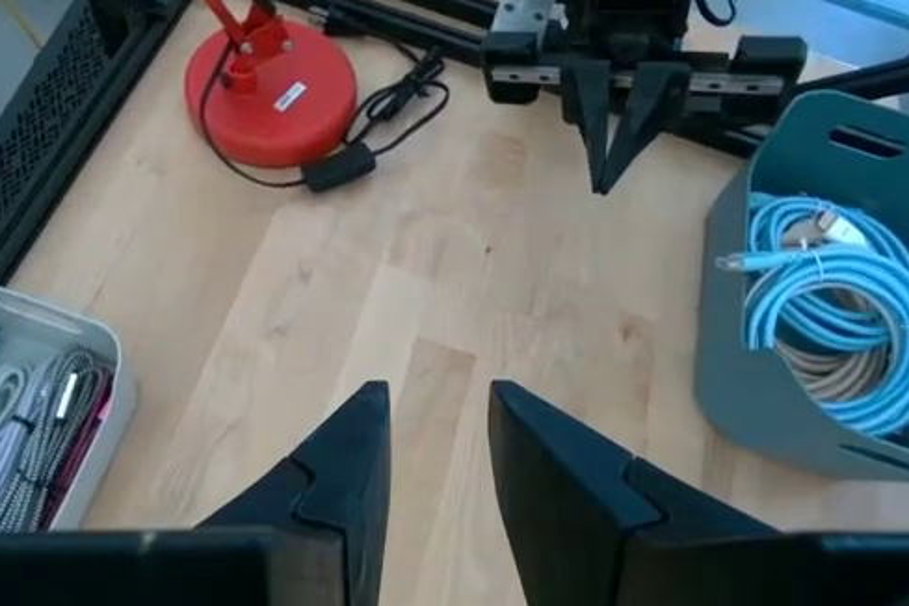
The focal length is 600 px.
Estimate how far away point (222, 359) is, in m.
0.440
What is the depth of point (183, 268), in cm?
46.4
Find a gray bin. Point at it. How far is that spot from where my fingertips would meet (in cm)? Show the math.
Where the fingertips would meet: at (436, 401), depth ≈ 11.0 cm
Gray bin: at (852, 153), depth ≈ 49.4 cm
Forward = object depth - fingertip depth = 49.4 - 11.0 = 38.4 cm
Right of the fingertips ≈ 38.1 cm
Down from the fingertips ≈ -13.7 cm
Total distance = √(forward² + right² + down²) = √(38.4² + 38.1² + (-13.7)²) = 55.8 cm
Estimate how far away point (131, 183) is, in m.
0.488
